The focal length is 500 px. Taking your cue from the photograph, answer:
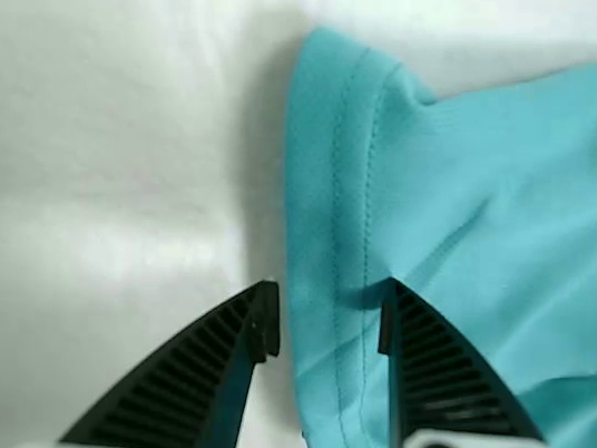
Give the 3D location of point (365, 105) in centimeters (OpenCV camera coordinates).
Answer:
(1.5, -2.7, 11.3)

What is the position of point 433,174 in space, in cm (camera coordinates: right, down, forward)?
(3.3, -1.2, 12.4)

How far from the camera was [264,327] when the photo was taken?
4.77 inches

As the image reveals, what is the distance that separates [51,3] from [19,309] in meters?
0.09

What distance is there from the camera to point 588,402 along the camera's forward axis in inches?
6.51

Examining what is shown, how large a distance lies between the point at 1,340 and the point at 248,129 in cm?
10.2

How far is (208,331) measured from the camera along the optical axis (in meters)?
0.11

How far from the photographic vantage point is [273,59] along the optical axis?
0.12 metres

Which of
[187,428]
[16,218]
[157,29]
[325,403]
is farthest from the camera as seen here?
[325,403]

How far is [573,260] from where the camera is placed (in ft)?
0.47

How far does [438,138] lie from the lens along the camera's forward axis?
12.0 cm

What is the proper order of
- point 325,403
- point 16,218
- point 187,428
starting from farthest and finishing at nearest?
point 325,403, point 16,218, point 187,428

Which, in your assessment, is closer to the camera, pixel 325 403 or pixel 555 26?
pixel 555 26

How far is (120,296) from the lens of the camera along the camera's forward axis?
0.482ft

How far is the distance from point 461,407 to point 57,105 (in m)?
0.11

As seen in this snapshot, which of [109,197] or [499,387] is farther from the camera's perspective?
[109,197]

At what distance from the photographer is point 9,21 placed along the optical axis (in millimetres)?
108

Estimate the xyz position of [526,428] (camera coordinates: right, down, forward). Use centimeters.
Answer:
(3.7, 3.3, 8.1)

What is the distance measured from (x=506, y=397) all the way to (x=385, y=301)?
0.04 meters

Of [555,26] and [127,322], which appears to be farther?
[127,322]

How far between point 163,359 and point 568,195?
0.11 metres

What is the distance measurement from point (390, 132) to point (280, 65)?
0.03 m

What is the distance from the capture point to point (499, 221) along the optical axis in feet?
0.44
